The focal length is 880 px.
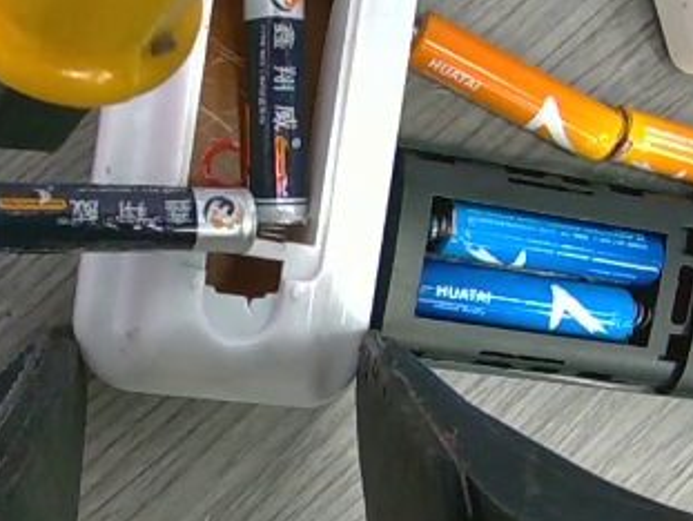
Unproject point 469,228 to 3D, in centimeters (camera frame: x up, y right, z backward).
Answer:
(0.6, 2.1, -15.6)

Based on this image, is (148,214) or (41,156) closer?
(148,214)

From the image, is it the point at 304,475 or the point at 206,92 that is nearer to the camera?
the point at 206,92

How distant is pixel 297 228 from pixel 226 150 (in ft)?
0.06

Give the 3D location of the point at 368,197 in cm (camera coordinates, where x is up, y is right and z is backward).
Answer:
(1.0, 0.3, -14.1)

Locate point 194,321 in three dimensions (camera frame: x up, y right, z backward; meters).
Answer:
(-0.009, -0.023, -0.133)

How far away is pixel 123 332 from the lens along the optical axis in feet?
0.43

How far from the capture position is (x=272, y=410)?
160 millimetres

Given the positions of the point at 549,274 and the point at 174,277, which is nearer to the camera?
the point at 174,277

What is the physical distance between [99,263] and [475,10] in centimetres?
8.5

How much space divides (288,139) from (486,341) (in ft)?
0.17

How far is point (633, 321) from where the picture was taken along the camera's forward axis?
0.548ft

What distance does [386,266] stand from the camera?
0.15 metres

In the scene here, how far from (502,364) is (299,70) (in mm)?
66

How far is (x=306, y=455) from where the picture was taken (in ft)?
0.53

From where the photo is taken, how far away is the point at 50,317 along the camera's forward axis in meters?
0.15

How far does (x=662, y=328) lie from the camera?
168 millimetres

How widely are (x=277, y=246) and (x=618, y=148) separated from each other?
7.0 cm

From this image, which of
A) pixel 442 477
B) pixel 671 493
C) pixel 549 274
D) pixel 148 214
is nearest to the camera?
pixel 442 477

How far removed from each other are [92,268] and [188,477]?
0.152ft

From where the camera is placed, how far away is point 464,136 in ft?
0.54

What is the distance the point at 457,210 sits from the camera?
15.5cm

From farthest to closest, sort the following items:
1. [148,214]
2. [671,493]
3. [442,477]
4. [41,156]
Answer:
[671,493], [41,156], [148,214], [442,477]
